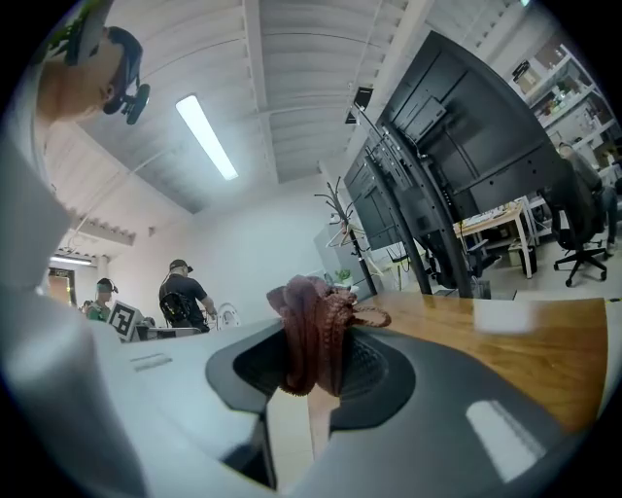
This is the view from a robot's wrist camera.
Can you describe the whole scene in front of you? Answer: I'm in a bright indoor workspace with white walls, a ribbed ceiling and a long ceiling light, and my gripper is holding a bunched reddish-brown, fabric-like item. A wooden tabletop and large black screens on stands are to the right, with an office chair and shelves beyond them. Several people are around the room, including one close by on the left and one in a dark cap and dark shirt farther back.
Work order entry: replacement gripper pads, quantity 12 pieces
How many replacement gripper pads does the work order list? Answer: The work order lists 12 pieces.
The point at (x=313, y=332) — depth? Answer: 0.09 m
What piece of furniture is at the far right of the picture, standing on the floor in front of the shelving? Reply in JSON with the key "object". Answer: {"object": "black office chair"}
